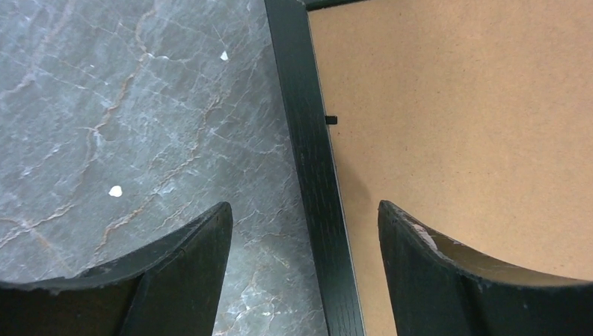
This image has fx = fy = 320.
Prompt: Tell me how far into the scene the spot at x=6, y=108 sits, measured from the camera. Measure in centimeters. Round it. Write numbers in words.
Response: eighteen centimetres

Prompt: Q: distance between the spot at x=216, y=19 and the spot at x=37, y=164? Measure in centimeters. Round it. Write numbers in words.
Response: thirteen centimetres

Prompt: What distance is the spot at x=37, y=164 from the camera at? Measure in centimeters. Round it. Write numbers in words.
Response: nineteen centimetres

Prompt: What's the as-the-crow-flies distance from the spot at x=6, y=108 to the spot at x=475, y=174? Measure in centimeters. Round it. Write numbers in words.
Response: twenty-five centimetres

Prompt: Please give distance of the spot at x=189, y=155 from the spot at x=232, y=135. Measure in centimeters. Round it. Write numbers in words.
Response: three centimetres

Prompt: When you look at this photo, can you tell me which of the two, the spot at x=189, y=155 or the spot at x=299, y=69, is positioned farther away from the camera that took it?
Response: the spot at x=189, y=155

